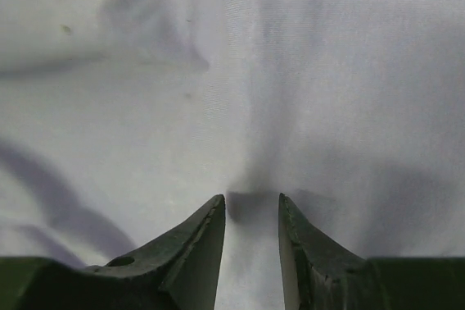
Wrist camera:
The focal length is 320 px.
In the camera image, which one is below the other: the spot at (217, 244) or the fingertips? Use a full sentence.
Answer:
The spot at (217, 244) appears below the fingertips in the camera image.
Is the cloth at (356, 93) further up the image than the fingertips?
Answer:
Yes.
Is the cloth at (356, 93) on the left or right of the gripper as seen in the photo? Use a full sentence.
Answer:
To reach the cloth at (356, 93), the hand has to go right.
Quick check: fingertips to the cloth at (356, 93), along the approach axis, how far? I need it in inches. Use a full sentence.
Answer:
Along where the gripper points, the separation between its tips and the cloth at (356, 93) is 1.3 inches.
